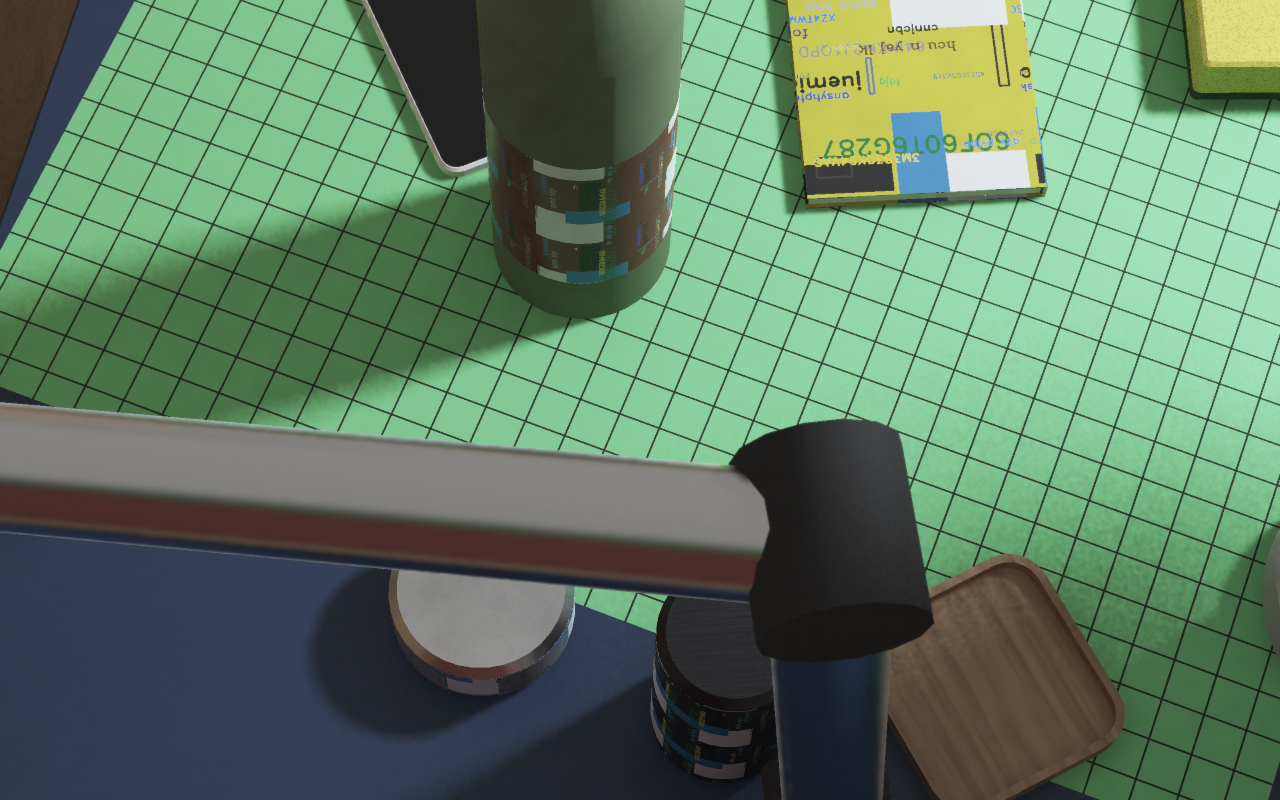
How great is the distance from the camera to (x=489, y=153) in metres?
1.237

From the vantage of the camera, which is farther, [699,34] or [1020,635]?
[699,34]

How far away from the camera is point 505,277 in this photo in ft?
4.385

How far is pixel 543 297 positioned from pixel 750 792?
0.855ft

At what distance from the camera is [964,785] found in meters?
1.240

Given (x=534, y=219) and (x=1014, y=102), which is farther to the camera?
(x=1014, y=102)

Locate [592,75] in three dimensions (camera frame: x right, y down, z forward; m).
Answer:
(-0.020, -0.133, 1.117)

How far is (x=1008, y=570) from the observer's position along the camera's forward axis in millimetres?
1281

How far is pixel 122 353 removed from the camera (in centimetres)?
132.0

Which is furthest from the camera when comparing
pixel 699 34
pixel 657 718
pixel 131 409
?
pixel 699 34

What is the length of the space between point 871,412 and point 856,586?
54.3 centimetres

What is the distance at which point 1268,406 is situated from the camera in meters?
1.320

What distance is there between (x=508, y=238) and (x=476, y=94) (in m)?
0.115

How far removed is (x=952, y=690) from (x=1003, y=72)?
1.069 feet

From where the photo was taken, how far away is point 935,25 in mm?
1388

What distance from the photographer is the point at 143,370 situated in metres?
1.317

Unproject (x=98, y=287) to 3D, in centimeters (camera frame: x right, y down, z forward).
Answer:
(-26.5, -5.5, 133.4)

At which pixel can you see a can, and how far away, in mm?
(712, 690), 1132 mm
